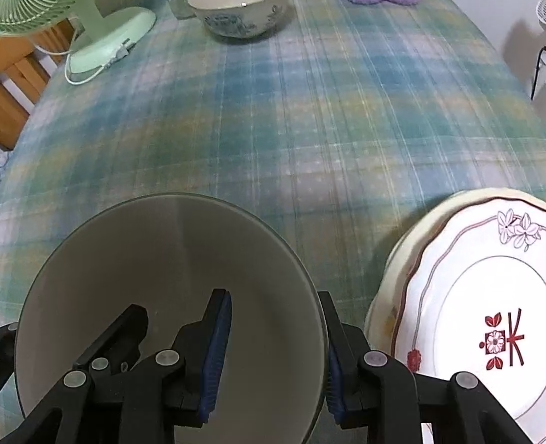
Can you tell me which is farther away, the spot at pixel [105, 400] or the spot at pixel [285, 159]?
spot at pixel [285, 159]
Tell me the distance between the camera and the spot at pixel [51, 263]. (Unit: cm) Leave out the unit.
11.1
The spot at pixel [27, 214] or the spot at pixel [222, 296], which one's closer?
spot at pixel [222, 296]
